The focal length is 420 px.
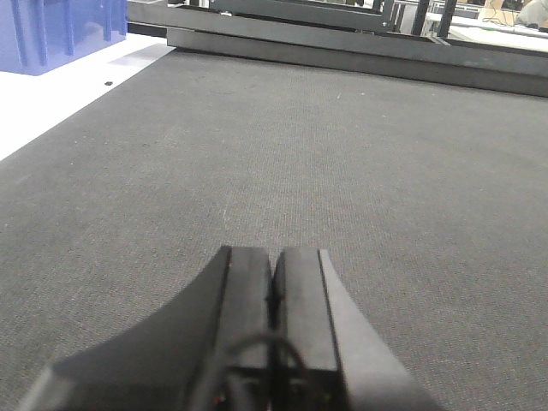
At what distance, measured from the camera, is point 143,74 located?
799 millimetres

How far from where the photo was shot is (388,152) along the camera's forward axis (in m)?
0.561

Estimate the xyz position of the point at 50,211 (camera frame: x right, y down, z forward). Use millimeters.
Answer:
(-181, 21, 361)

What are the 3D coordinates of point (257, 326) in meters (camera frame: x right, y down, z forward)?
(-0.001, 0.028, 0.084)

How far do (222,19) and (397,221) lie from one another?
0.754 m

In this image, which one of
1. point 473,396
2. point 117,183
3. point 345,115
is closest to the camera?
point 473,396

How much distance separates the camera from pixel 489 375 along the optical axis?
0.825 feet

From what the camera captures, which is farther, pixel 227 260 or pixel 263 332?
pixel 227 260

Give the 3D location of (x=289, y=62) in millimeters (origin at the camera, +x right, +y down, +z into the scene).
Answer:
(61, -300, 1027)

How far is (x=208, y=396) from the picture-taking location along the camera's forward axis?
0.063m

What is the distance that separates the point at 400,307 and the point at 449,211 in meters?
0.176

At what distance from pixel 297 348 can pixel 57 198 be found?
358mm

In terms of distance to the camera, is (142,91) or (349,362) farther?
(142,91)

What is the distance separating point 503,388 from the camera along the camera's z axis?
0.798 ft

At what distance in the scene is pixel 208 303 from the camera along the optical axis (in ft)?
0.285

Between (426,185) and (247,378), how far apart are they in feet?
1.491

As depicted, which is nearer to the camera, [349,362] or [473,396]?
[349,362]

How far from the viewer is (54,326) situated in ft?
0.820

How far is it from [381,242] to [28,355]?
0.891 ft

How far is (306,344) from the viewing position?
3.12 inches

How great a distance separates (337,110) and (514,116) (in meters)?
0.341

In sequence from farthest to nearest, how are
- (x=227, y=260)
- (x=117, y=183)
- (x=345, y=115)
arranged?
(x=345, y=115) > (x=117, y=183) > (x=227, y=260)

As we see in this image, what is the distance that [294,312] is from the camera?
89 millimetres
